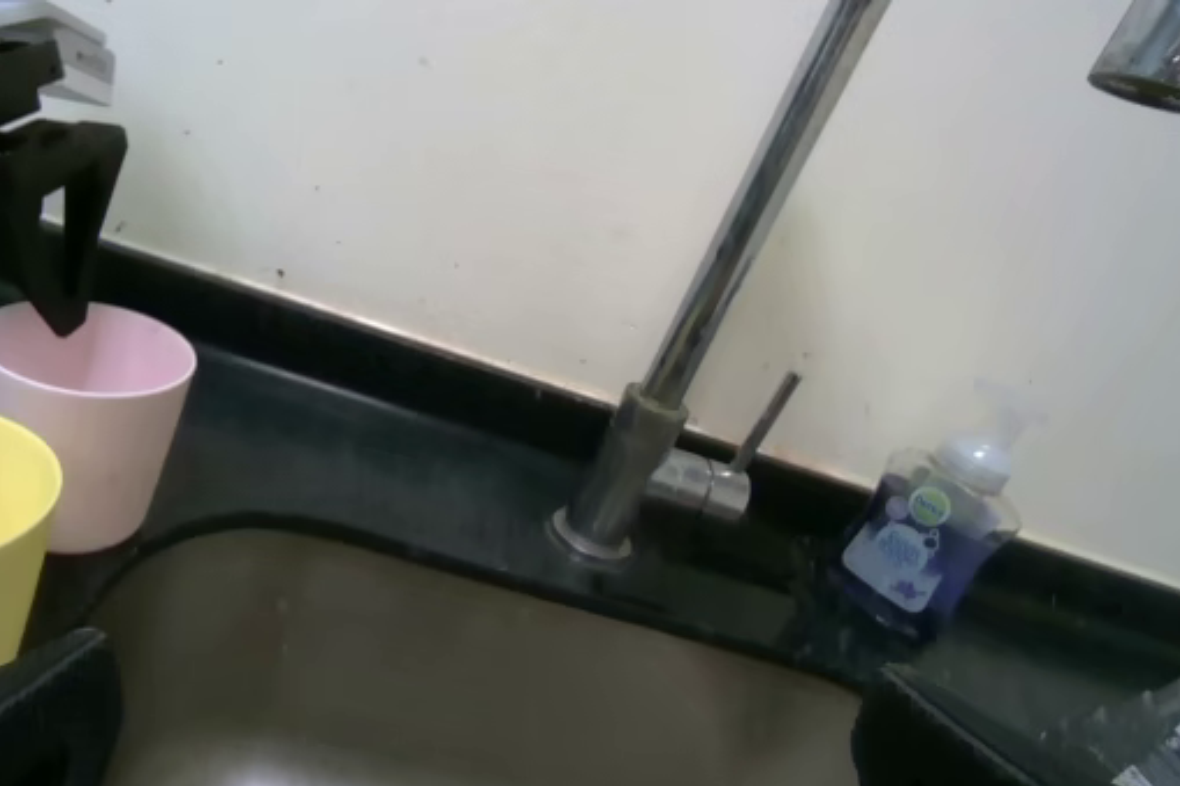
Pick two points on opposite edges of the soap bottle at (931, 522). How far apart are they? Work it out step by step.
Physical span ≈ 14.5 cm
Edges: (865, 608), (1022, 407)
Apparent span = √((1022 − 865)² + (608 − 407)²) = 255 px
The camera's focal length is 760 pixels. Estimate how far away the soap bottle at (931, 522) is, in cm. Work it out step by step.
Distance = focal length × physical span / apparent span = 760 × 14.5 / 255 = 43.2 cm
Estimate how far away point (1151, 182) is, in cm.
44.1
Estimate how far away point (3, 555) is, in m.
0.204
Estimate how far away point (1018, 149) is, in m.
0.434
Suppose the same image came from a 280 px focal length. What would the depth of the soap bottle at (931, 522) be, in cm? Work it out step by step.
Distance = focal length × physical span / apparent span = 280 × 14.5 / 255 = 15.9 cm
